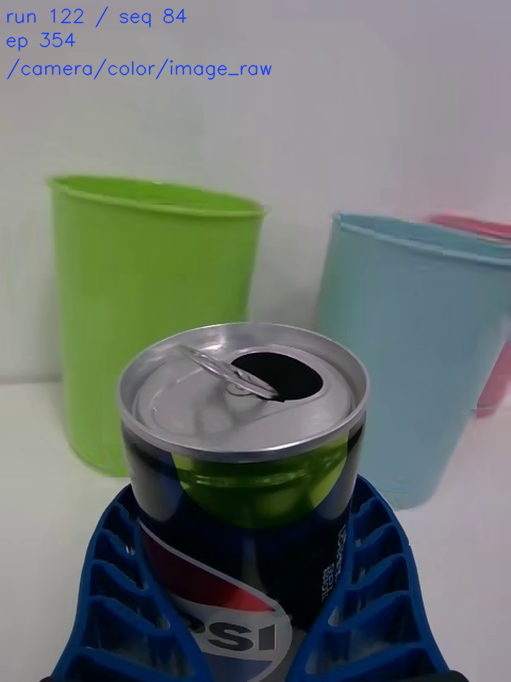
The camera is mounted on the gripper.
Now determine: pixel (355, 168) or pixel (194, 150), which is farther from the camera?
pixel (355, 168)
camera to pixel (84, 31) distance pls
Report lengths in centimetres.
34.8
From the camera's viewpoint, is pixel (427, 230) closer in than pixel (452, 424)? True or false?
false
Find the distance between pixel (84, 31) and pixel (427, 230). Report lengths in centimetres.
35.1
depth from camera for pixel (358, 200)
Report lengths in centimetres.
50.2
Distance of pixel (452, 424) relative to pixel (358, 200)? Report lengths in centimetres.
29.3
